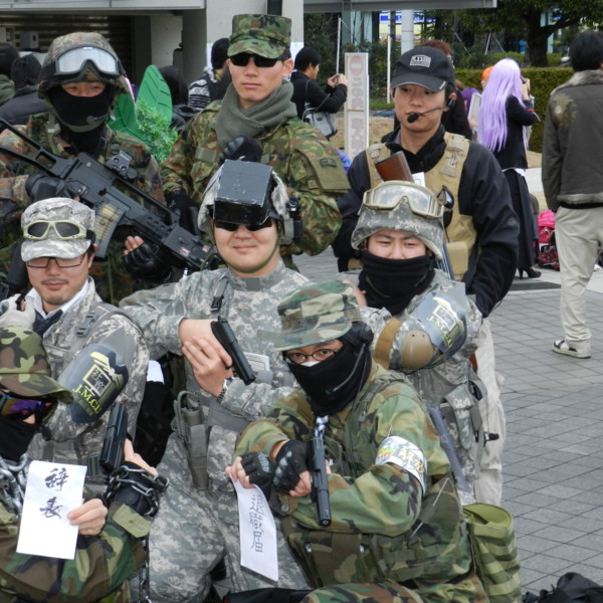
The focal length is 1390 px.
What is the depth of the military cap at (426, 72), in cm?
403.0
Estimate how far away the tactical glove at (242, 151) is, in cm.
375.0
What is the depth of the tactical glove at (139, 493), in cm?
292.0
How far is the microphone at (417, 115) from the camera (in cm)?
403.0
